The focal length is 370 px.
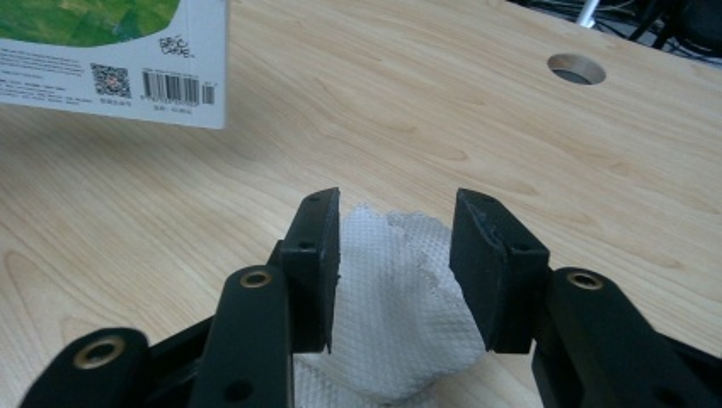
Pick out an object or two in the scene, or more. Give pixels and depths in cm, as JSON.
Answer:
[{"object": "towel", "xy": [392, 323], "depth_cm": 14.1}]

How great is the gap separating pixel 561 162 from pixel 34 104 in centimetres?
30.7

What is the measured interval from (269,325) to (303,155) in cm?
19.8

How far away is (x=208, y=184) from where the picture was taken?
230 millimetres

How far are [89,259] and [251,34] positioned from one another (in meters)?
0.24

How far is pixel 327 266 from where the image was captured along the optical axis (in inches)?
3.12

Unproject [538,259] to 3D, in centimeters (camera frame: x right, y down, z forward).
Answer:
(3.5, 1.1, 7.2)

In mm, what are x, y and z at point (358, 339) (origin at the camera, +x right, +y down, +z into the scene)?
(-1, 51, 138)

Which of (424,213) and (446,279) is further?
(424,213)

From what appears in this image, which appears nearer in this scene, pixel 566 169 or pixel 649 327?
pixel 649 327

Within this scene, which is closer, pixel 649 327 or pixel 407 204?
pixel 649 327

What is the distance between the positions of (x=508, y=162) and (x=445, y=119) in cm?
5.7

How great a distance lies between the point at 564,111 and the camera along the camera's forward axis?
289 millimetres

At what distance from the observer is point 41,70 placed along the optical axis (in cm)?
17.2

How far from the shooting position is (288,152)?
25.0cm

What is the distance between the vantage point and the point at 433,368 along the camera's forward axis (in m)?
0.13

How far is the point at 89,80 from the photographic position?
177 mm

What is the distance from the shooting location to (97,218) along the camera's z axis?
0.21m
